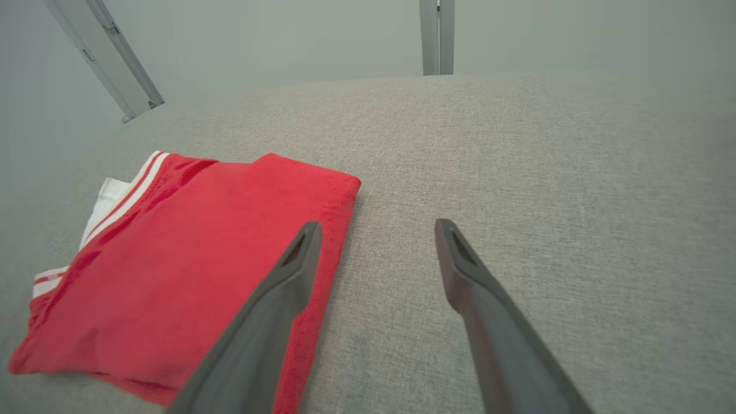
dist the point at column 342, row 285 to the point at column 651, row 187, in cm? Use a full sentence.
The distance of the point at column 342, row 285 from the point at column 651, row 187 is about 20.5 cm.

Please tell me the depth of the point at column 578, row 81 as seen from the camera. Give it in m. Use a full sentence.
From the lens, the point at column 578, row 81 is about 0.299 m away.

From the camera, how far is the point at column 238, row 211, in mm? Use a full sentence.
Measured from the camera, the point at column 238, row 211 is 184 mm away.

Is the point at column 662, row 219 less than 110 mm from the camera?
nope

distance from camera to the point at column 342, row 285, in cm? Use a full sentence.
The point at column 342, row 285 sits 17.1 cm from the camera.

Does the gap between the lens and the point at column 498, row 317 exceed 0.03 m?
yep

